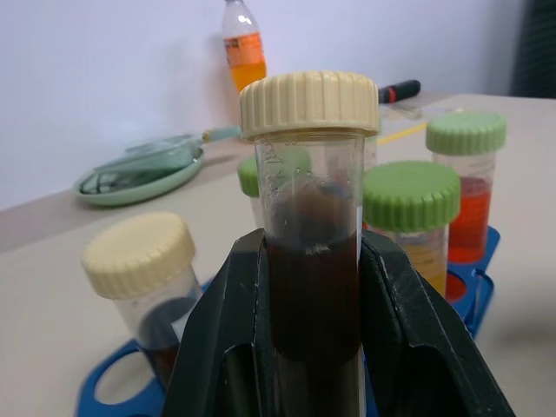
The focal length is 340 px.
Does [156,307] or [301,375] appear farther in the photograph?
[156,307]

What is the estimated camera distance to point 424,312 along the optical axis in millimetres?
62

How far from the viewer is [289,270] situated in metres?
0.08

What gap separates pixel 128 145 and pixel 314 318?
60.2 cm

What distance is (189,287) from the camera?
0.419 feet

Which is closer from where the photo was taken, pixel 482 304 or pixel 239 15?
pixel 482 304

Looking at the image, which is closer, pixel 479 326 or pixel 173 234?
pixel 173 234

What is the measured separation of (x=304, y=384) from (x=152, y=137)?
60.2 cm

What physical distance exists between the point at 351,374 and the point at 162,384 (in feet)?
0.31

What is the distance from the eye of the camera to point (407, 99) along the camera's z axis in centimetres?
73.3

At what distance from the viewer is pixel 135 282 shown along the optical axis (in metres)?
0.11

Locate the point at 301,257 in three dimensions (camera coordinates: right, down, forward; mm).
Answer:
(5, 11, 78)

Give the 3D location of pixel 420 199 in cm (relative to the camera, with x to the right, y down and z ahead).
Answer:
(4.6, -0.3, 11.2)

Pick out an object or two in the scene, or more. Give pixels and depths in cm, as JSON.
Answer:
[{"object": "cream-capped tube", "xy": [143, 287], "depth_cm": 11.4}]

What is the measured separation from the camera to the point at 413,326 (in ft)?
0.20

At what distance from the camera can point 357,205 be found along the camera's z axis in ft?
0.26

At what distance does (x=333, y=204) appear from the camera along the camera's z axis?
77 mm
